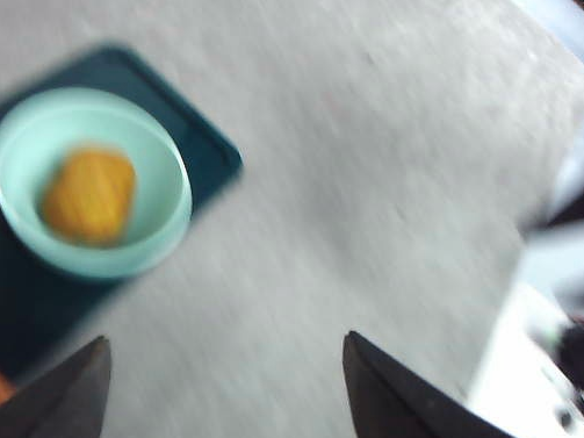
After a pan to centre the yellow-brown fruit that stops halfway, on which side of centre does the yellow-brown fruit remain, left or right?
Answer: left
Hit the yellow-brown fruit sideways toward the nearest side edge of the frame. Which way is that, left or right?
Answer: left
